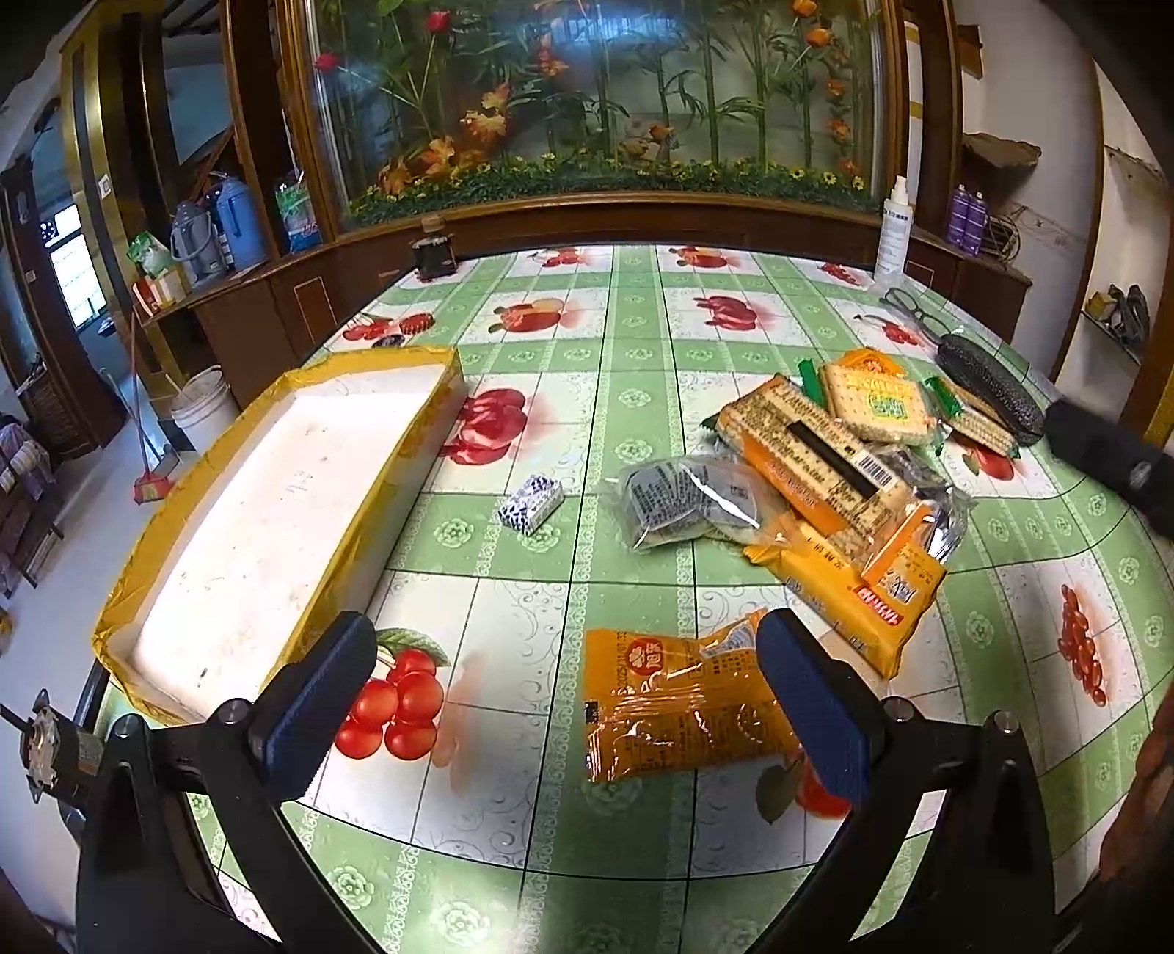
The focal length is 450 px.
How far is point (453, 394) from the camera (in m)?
0.311
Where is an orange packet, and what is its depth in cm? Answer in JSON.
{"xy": [676, 705], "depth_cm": 15.6}
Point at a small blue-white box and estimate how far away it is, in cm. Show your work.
Pixel: (530, 503)
Opposite edges: (508, 527), (553, 478)
Span in the image = √((553 − 508)² + (527 − 478)²) = 67 px
Actual span ≈ 3.7 cm
Depth = focal length × actual span / span in the image = 450 × 3.7 / 67 = 24.9 cm
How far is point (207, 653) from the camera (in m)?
0.189
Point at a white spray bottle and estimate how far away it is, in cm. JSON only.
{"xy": [892, 228], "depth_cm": 43.3}
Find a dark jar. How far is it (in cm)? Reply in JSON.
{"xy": [435, 254], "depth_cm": 56.8}
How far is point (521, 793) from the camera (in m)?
0.146
